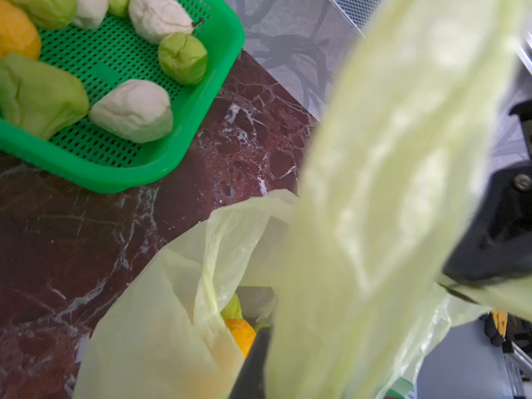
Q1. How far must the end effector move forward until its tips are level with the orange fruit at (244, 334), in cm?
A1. about 5 cm

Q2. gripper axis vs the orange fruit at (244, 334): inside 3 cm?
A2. nope

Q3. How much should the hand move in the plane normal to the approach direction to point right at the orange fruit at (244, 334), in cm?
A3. 3 cm left, 7 cm down

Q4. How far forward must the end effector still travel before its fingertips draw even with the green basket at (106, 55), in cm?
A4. about 34 cm

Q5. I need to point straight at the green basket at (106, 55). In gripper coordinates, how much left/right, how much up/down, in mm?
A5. 259 mm left, 85 mm up

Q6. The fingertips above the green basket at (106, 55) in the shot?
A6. nope

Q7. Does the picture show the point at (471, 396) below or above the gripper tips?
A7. below

